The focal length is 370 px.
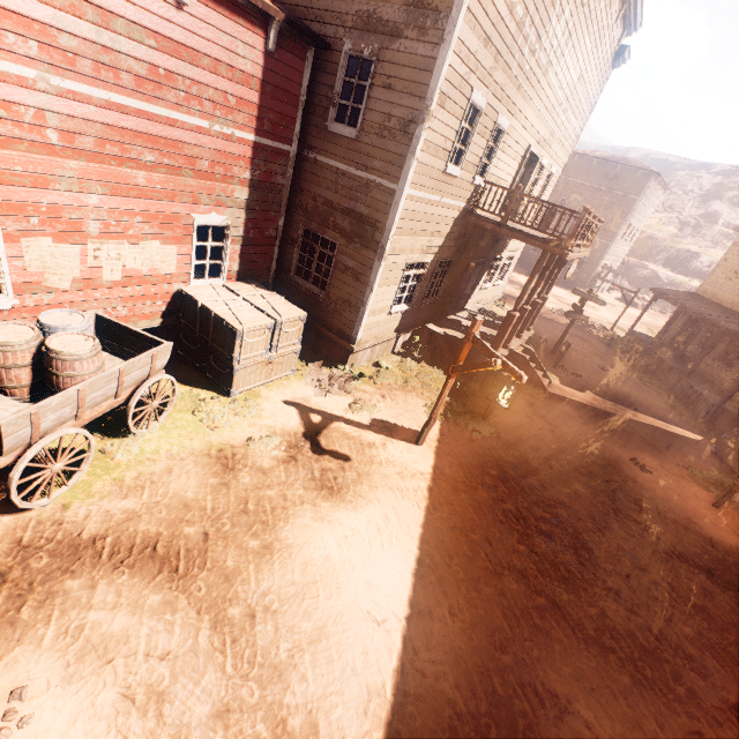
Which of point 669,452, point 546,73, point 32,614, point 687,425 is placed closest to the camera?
point 32,614

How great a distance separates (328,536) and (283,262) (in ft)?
25.2

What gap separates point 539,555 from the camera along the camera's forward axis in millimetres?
7145

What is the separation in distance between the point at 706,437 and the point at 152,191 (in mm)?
20137

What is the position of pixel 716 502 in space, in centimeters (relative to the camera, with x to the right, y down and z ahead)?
(985, 378, 1048)

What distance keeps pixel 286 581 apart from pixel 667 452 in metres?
13.6

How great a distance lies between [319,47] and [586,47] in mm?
10059

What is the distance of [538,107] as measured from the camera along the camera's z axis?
38.4ft

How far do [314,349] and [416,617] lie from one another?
7.44 m

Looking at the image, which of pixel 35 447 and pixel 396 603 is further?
pixel 396 603

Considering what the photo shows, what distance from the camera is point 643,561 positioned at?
7.86 m

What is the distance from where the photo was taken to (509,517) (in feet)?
25.5

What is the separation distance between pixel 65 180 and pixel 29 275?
5.44ft

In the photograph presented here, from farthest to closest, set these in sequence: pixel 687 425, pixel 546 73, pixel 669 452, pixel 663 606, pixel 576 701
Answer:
pixel 687 425, pixel 669 452, pixel 546 73, pixel 663 606, pixel 576 701

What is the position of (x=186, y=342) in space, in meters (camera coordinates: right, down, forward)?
(-4.31, -0.64, 8.70)

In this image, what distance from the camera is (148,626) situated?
4438 millimetres

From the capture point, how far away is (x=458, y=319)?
1488 centimetres

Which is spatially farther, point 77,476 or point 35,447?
point 77,476

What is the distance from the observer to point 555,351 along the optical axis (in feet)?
58.5

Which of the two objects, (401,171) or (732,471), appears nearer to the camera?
(401,171)

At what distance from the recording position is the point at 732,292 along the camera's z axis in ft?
64.1

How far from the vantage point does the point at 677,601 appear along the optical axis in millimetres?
7219

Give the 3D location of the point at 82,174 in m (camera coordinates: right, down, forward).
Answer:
(-4.63, -3.14, 5.96)
